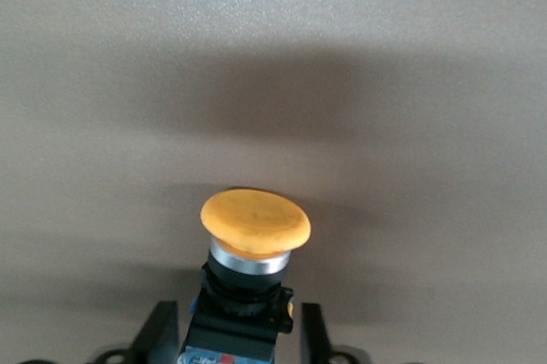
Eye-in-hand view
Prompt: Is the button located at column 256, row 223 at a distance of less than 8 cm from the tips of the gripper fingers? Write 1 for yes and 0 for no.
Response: 1

